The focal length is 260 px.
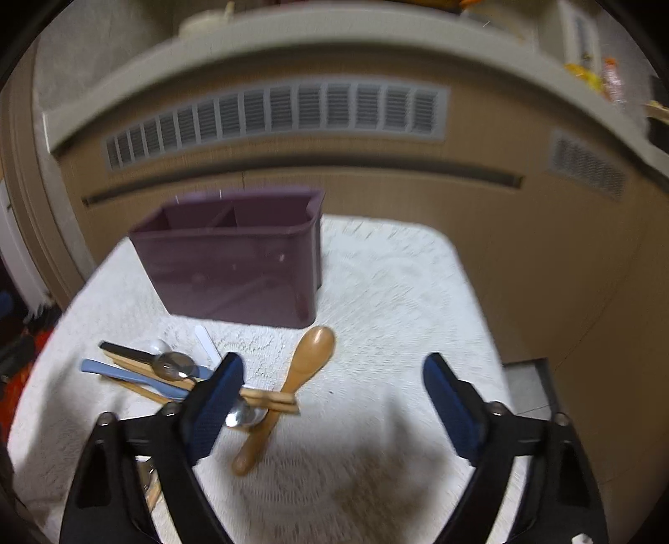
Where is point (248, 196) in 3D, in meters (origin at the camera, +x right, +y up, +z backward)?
(-0.085, 0.088, -0.236)

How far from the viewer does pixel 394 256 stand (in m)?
0.326

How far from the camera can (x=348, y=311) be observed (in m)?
0.263

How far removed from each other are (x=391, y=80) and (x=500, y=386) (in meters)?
0.363

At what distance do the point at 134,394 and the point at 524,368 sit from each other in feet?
3.410

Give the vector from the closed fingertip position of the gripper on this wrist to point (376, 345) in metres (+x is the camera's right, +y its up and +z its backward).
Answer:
(0.038, -0.020, -0.102)

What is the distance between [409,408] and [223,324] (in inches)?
7.73

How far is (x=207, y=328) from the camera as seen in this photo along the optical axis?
0.246 metres

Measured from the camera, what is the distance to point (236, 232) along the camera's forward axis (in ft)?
0.575

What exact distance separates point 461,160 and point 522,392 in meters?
0.785

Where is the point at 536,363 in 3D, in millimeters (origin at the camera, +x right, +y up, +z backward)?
(760, -294, -707)

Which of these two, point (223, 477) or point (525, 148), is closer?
point (223, 477)

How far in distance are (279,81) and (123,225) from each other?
43.2cm

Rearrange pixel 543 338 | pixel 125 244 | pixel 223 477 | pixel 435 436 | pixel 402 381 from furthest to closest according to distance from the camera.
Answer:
pixel 543 338
pixel 125 244
pixel 402 381
pixel 435 436
pixel 223 477

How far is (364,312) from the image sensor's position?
0.260 m

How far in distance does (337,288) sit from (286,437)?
0.166 metres

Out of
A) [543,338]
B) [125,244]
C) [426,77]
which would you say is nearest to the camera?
[426,77]

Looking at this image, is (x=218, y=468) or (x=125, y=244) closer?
(x=218, y=468)

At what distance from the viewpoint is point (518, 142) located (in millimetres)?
263

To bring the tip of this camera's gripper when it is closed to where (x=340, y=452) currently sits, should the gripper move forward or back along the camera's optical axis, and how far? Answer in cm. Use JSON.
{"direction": "forward", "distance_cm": 3.1}

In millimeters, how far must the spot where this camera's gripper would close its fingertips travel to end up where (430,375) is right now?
50

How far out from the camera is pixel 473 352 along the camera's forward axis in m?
0.219

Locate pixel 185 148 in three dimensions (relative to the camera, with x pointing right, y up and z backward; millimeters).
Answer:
(-229, 210, -309)

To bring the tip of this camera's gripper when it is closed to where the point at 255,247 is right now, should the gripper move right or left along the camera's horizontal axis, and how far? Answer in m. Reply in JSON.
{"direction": "left", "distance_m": 0.058}

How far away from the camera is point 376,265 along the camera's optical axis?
0.315 m

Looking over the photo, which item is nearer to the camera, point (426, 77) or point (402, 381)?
point (402, 381)

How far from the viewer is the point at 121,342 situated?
8.83 inches
